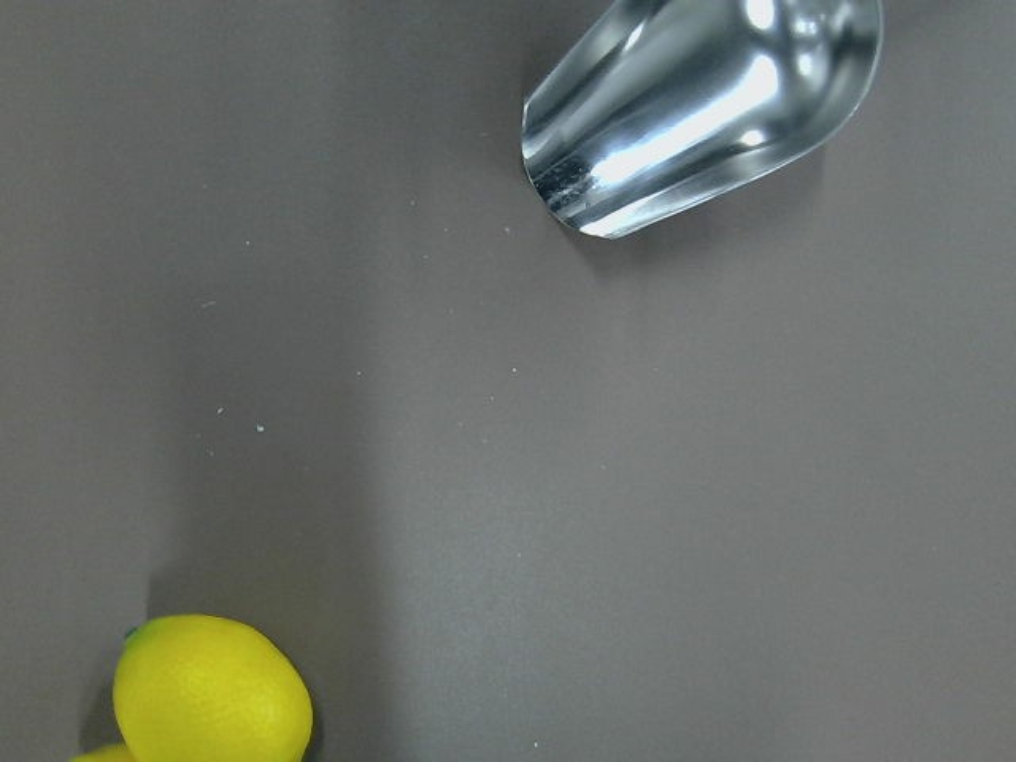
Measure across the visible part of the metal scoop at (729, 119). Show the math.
Real span ≈ 12.9 cm
Opposite edges: (524, 119), (846, 119)
Span in pixels = 846 - 524 = 322 px
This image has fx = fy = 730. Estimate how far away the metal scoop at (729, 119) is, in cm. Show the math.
Depth = focal length · real span / span in pixels = 730 · 12.9 / 322 = 29.2 cm
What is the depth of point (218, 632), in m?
0.310
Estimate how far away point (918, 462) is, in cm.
34.4
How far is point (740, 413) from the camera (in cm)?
34.0
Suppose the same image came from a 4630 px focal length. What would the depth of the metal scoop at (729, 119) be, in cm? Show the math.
Depth = focal length · real span / span in pixels = 4630 · 12.9 / 322 = 185.5 cm
